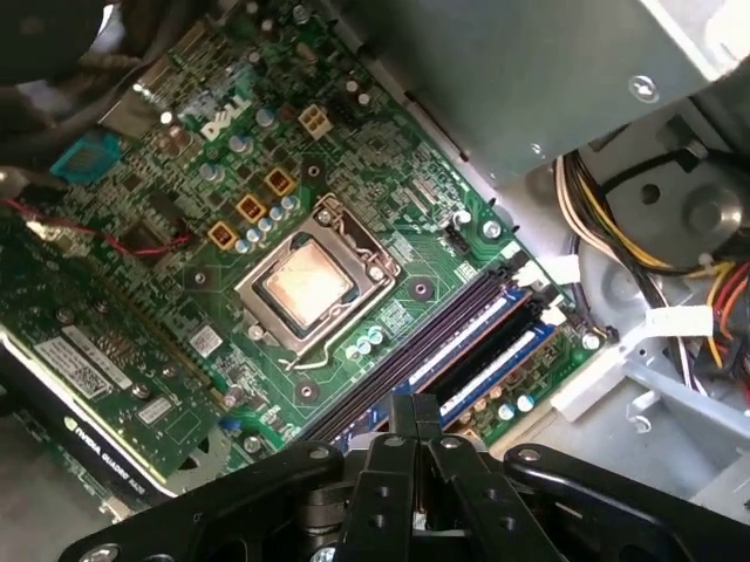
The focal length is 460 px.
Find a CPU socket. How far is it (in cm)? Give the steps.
Location: (319, 281)
Opposite edges: (269, 334), (369, 233)
Apparent size = sqrt((369 - 269)**2 + (334 - 233)**2) = 142 px
Real size ~ 6.8 cm
Distance from the camera = focal length * real size / apparent size = 460 * 6.8 / 142 = 22.0 cm
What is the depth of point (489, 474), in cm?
10.1
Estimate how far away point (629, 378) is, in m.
0.240
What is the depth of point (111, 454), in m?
0.159
